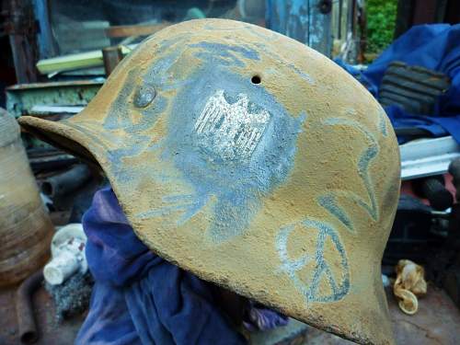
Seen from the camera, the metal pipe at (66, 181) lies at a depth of 96.1 cm.
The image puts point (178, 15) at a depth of 111.7 cm.
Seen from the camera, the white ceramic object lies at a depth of 81.1 cm.
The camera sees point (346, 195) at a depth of 52.8 cm.
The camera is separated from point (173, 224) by 50.3 cm.
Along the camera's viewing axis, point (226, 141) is 52.4 cm out.
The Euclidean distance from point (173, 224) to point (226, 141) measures 8.1 cm.
